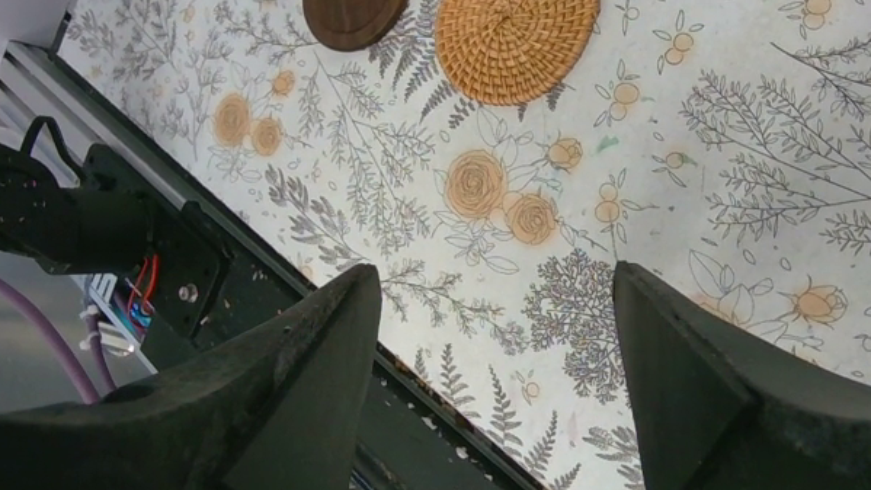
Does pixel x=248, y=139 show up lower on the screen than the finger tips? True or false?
false
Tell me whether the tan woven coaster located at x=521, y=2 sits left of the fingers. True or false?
false
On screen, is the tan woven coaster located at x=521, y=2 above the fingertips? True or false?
true
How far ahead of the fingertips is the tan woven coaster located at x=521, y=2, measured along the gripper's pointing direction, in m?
approximately 0.224 meters
